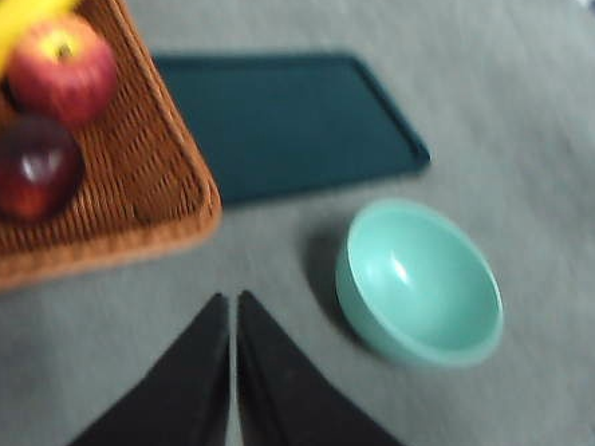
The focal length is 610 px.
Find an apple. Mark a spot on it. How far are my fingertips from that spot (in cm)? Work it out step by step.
Where the fingertips would meet: at (238, 310), depth ~ 12.3 cm
Apple: at (60, 72), depth ~ 38.5 cm
Forward = object depth - fingertip depth = 38.5 - 12.3 = 26.2 cm
Right of the fingertips ~ -11.0 cm
Down from the fingertips ~ -8.7 cm
Total distance = sqrt(forward**2 + right**2 + down**2) = sqrt(26.2**2 + (-11.0)**2 + (-8.7)**2) = 29.7 cm
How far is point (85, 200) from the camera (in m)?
0.41
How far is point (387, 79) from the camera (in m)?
0.66
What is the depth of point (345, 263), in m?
0.41
